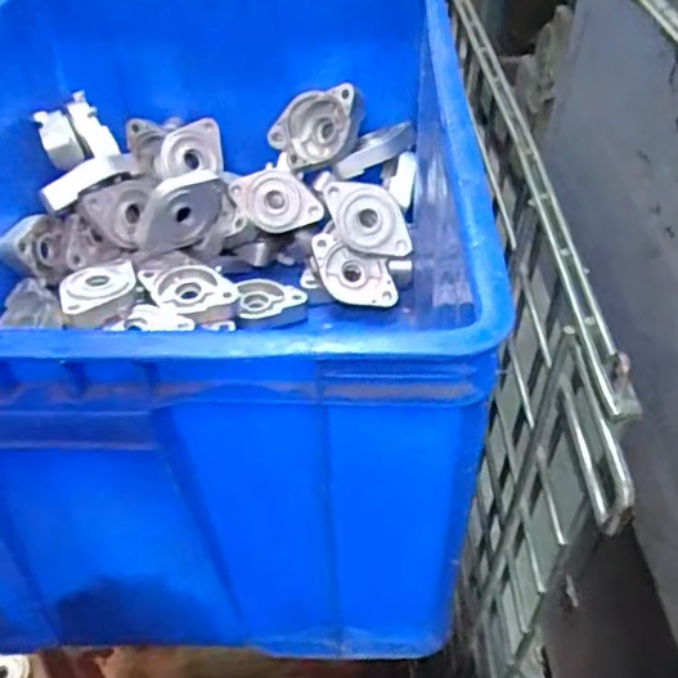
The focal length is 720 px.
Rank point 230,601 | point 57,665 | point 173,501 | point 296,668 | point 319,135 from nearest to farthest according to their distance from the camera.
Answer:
point 173,501 → point 230,601 → point 57,665 → point 319,135 → point 296,668

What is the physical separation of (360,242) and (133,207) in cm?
22.8

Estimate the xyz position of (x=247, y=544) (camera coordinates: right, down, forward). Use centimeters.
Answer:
(-5.3, 12.0, 43.1)

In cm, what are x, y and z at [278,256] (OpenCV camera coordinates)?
(-6.6, -9.2, 79.4)

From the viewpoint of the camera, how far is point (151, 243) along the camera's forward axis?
28.55 inches

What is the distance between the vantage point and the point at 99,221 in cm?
70.0

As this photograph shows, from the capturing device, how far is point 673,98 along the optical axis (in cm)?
36.7

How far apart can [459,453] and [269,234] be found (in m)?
0.47

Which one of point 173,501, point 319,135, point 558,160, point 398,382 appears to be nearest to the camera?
point 398,382

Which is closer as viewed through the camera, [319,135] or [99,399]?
[99,399]

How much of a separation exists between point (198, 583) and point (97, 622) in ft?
0.26

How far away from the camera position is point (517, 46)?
6.492ft

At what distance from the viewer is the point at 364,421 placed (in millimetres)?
332

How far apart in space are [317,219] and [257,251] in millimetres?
76

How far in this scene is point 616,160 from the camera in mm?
442

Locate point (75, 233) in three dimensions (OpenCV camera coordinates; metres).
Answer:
(-0.254, -0.103, 0.705)

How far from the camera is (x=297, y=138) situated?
74.8 centimetres

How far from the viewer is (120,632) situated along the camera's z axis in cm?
49.5

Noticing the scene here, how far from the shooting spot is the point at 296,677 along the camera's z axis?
0.96 meters

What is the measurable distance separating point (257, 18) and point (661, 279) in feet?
1.78

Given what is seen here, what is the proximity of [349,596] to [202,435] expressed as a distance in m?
0.19

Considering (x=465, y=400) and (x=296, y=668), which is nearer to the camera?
(x=465, y=400)

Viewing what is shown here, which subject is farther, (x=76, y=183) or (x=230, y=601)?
(x=76, y=183)
